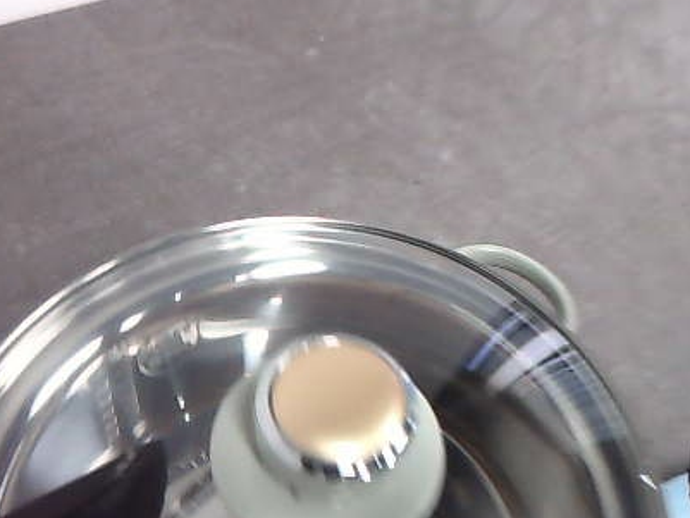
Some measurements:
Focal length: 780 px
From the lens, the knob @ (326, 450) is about 8.6 inches away.
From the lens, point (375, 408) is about 8.9 inches away.
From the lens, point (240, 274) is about 13.2 inches away.
